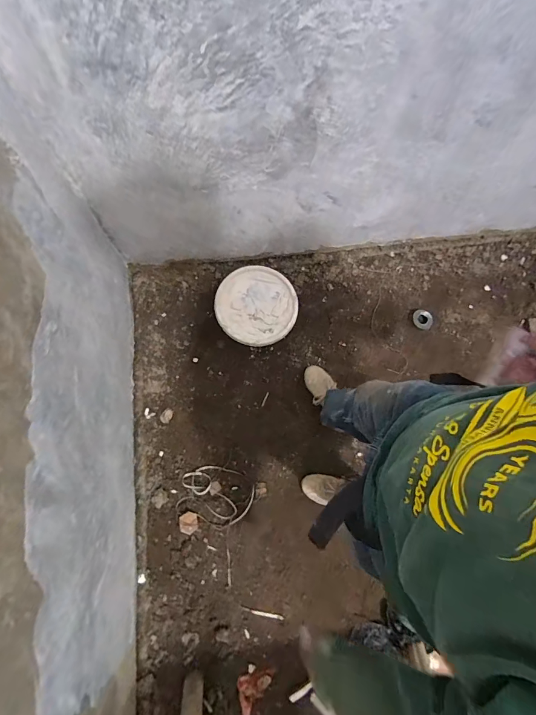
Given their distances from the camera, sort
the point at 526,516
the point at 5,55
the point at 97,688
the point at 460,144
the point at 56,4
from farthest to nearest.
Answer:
1. the point at 460,144
2. the point at 97,688
3. the point at 5,55
4. the point at 56,4
5. the point at 526,516

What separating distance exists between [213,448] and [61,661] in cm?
71.5

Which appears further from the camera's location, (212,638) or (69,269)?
(212,638)

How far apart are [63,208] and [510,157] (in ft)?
4.216

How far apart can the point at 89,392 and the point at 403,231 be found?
1.235 m

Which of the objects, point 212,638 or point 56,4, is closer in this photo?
point 56,4

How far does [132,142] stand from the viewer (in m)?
0.882

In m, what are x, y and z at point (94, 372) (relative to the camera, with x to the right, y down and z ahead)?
(-0.480, 0.043, 0.981)

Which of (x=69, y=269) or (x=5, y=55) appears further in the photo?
(x=69, y=269)

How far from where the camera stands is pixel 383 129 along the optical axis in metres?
0.922

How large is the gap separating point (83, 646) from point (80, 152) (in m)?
1.158

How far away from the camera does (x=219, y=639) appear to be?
111.9 cm

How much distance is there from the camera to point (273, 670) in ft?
3.626

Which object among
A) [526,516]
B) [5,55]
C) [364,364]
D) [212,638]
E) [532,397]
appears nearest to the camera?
[526,516]

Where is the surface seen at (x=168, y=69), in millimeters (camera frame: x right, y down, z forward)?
(-204, -590, 725)

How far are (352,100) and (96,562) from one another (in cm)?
128.6

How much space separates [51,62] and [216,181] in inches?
17.42

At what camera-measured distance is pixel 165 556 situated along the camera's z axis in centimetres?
119.0

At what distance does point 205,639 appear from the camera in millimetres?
1121

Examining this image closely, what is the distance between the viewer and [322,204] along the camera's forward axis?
1176 mm

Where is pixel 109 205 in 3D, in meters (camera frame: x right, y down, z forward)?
(-0.477, -0.457, 1.069)

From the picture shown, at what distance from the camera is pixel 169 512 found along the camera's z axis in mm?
1238

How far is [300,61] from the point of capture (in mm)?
749
